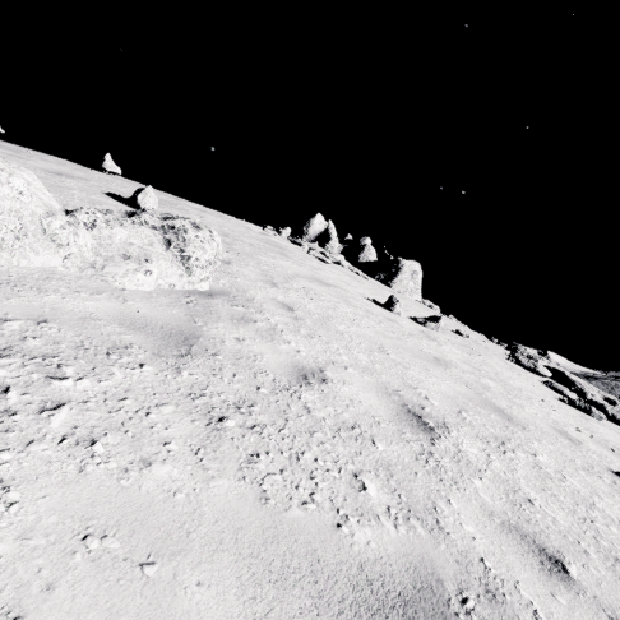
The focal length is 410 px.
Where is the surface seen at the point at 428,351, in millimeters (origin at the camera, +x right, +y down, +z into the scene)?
(2154, 725, 7466)

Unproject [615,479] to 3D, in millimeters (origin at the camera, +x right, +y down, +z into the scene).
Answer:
(3342, 1825, 4551)

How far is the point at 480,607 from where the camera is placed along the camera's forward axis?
1.84 meters

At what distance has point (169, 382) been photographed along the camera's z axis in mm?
2700

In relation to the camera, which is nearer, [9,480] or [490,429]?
[9,480]

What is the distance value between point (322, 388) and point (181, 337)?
4.19ft

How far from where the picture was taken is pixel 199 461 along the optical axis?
6.76 feet

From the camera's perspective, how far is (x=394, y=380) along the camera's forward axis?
187 inches

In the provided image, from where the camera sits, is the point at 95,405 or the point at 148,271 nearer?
the point at 95,405

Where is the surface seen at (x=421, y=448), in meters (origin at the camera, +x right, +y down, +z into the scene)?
(0.86, 1.04, 3.20)

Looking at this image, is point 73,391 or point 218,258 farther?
point 218,258

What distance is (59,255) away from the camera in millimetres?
4009

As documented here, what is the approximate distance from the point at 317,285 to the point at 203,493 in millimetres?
7857

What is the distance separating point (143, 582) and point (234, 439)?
3.21 feet

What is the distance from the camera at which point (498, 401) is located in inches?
235

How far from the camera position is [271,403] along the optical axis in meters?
2.96

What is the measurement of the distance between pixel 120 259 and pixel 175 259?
2.10 feet

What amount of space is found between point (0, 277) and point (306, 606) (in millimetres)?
3292

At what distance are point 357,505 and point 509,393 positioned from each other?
5718 mm

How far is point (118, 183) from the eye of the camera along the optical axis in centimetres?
1204

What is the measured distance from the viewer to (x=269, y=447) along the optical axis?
95.1 inches

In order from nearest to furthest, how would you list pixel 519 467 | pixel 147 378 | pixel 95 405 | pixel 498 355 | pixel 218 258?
pixel 95 405, pixel 147 378, pixel 519 467, pixel 218 258, pixel 498 355

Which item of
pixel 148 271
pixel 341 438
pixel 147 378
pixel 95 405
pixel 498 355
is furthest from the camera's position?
pixel 498 355
